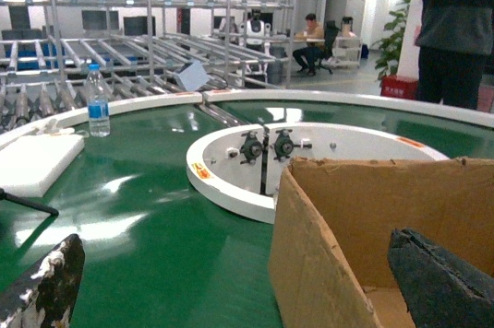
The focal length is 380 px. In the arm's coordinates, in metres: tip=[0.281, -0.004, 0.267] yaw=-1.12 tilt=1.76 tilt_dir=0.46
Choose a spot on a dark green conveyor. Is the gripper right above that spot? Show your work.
Dark green conveyor: at (176, 299)
Going straight down, the gripper lands: below the picture
Gap right in the picture ≈ -0.046 m
Gap up in the picture ≈ 0.330 m
Picture right, in the arm's axes = (cos(yaw), sin(yaw)) = (cos(-1.12), sin(-1.12)) = (0.436, -0.900)
Picture up, in the arm's axes = (-sin(yaw), cos(yaw)) = (0.900, 0.436)
Move = gap right × picture right + gap up × picture up = -0.046 × (0.436, -0.900) + 0.330 × (0.900, 0.436) = (0.277, 0.185) m
Target = tip + move = (0.281, -0.004) + (0.277, 0.185) = (0.558, 0.181) m
Length of the move = √(0.277² + 0.185²) = 0.333 m
Lined up (within 0.02 m)? 0.333 ≥ 0.02, so no
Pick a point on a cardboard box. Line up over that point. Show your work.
Cardboard box: at (347, 321)
Going straight down, the gripper lands: below the picture
Gap right in the picture ≈ 0.089 m
Gap up in the picture ≈ 0.116 m
Picture right, in the arm's axes = (cos(yaw), sin(yaw)) = (cos(-1.12), sin(-1.12)) = (0.436, -0.900)
Picture up, in the arm's axes = (-sin(yaw), cos(yaw)) = (0.900, 0.436)
Move = gap right × picture right + gap up × picture up = 0.089 × (0.436, -0.900) + 0.116 × (0.900, 0.436) = (0.143, -0.030) m
Target = tip + move = (0.281, -0.004) + (0.143, -0.030) = (0.424, -0.034) m
Length of the move = √(0.143² + (-0.030)²) = 0.146 m
Lined up before the move (within 0.02 m)? 0.146 ≥ 0.02, so no
